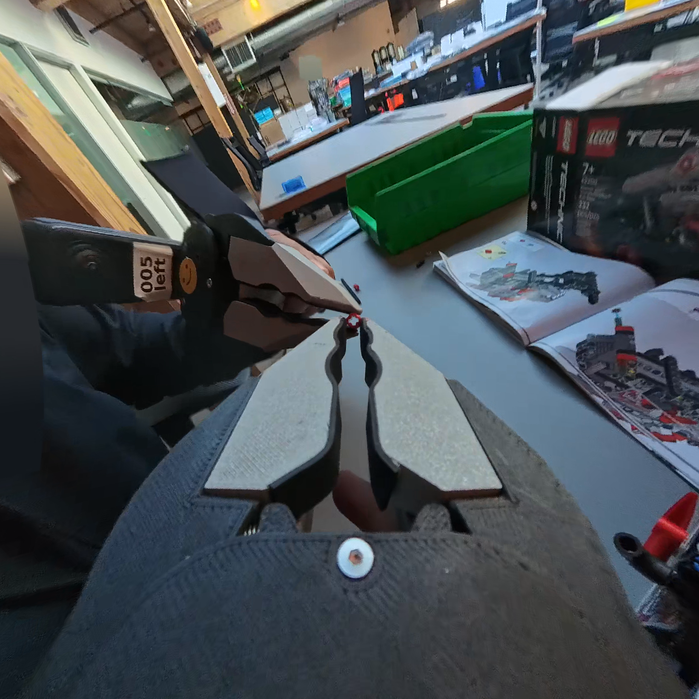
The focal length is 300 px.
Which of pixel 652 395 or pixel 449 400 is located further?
pixel 652 395

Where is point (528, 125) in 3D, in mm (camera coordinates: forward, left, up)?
(421, -251, 315)

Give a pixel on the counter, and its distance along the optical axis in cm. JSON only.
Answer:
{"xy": [482, 340], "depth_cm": 30.4}

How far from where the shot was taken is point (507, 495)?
0.063m

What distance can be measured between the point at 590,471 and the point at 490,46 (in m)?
3.858

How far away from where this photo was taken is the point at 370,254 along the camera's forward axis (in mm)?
549

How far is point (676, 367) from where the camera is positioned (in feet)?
0.688

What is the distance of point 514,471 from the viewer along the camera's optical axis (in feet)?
0.222

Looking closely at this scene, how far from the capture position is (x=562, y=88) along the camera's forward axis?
3599 millimetres

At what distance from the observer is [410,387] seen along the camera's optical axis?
92 mm

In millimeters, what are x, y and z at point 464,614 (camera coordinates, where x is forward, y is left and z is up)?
(44, -16, -38)

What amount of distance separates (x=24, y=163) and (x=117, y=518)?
2.835 ft

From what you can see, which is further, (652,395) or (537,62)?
(537,62)

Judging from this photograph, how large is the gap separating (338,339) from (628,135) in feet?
1.027

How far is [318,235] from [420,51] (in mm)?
5557

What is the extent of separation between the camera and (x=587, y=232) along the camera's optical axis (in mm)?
317

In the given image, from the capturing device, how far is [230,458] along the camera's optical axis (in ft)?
0.233

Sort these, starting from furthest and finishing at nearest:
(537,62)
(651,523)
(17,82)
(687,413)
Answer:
(537,62) → (17,82) → (687,413) → (651,523)
